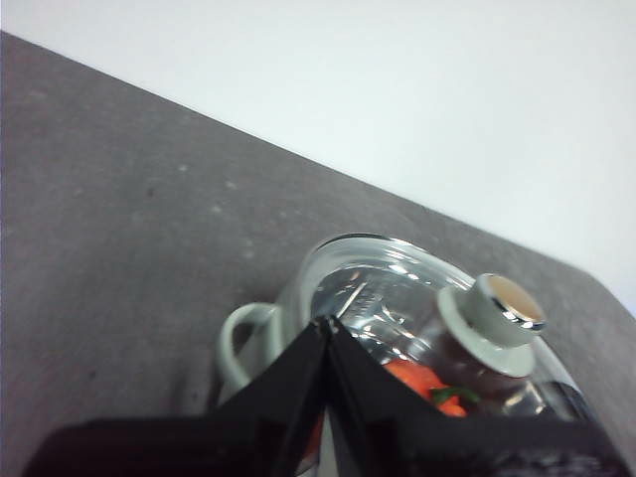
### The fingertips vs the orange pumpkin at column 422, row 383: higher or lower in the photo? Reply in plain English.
In the photo, the fingertips appear higher than the orange pumpkin at column 422, row 383.

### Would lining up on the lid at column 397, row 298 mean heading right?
yes

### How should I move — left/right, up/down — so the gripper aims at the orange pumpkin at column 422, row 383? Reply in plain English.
The sideways and vertical offset from the gripper's axis to the orange pumpkin at column 422, row 383 is 7.4 centimeters to the right and 15.1 centimeters down.

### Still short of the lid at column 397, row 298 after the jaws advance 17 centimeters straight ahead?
yes

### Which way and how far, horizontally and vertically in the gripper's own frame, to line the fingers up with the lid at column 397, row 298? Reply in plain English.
Aligning the claw with the lid at column 397, row 298 in the gripper's own frame takes 6.1 centimeters to the right and 10.7 centimeters down.

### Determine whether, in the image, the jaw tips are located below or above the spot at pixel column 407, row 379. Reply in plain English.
The jaw tips appear above the spot at pixel column 407, row 379 in the image.

